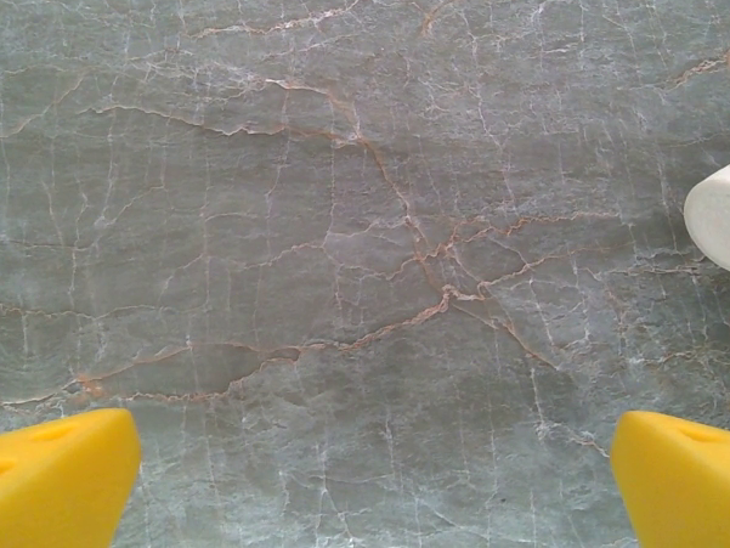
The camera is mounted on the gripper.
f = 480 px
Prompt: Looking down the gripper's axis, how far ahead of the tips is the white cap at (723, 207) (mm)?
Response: 59

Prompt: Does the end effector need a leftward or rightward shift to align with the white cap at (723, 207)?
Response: right

